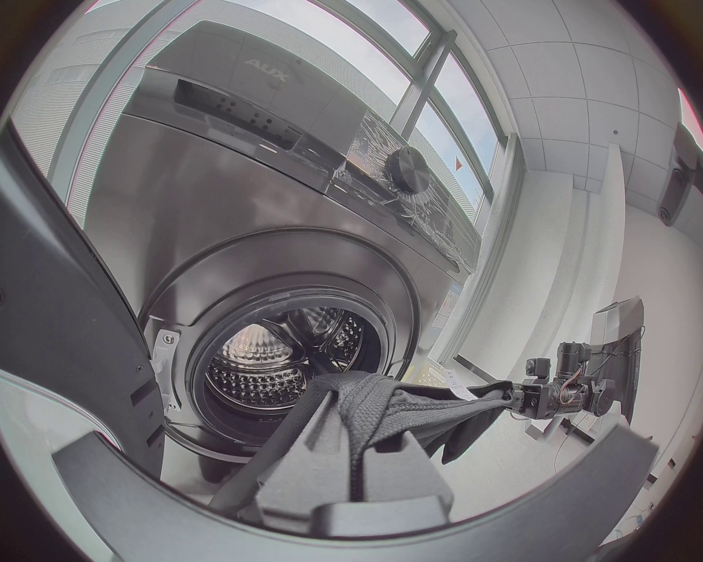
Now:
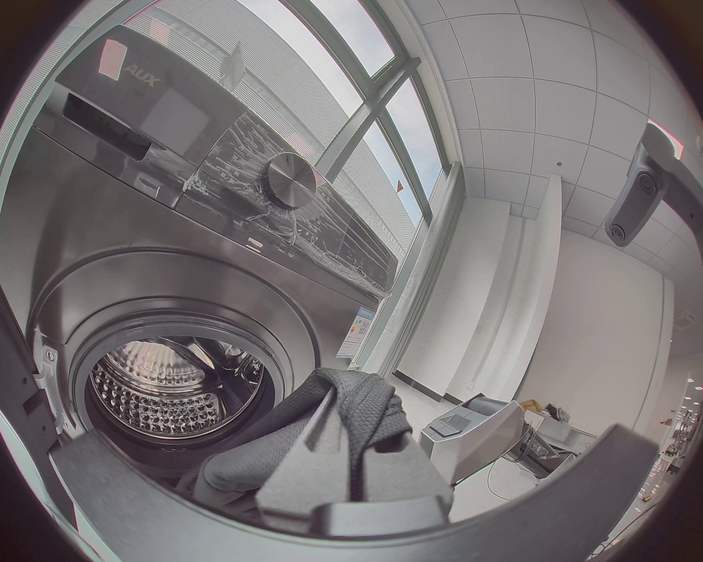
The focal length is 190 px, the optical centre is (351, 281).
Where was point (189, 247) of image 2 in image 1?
[336, 228]
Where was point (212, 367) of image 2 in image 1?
[300, 344]
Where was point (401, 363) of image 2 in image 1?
[463, 347]
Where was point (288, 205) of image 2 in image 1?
[414, 191]
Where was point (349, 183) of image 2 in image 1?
hidden
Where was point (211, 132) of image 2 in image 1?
[348, 128]
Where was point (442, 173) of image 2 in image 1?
[498, 147]
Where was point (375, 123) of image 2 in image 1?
[427, 103]
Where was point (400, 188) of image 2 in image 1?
[459, 165]
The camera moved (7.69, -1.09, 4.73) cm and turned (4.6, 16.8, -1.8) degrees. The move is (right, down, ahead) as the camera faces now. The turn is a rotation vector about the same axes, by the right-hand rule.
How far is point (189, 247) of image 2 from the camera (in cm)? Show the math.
Match in image 1: (336, 228)
Lens distortion: too large to triangulate
Depth by eye ≈ 13.9 cm
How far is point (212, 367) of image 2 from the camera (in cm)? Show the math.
Match in image 1: (300, 344)
Lens distortion: too large to triangulate
Depth by eye ≈ 45.8 cm
